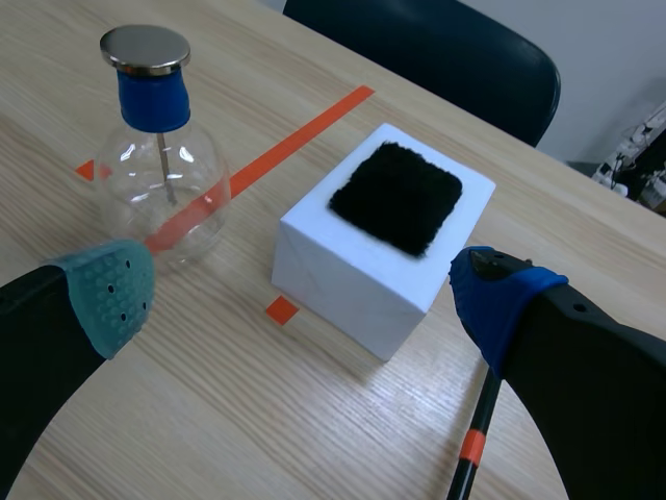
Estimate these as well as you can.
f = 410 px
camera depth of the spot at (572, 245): 0.43 m
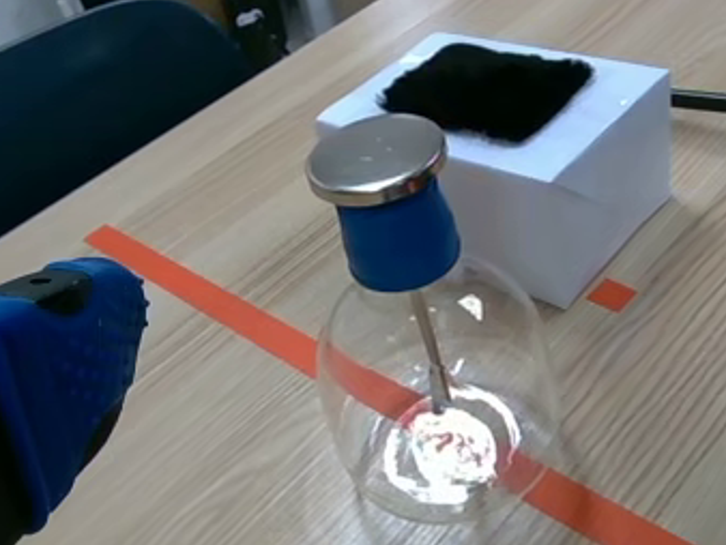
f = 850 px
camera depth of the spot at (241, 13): 2.06 m
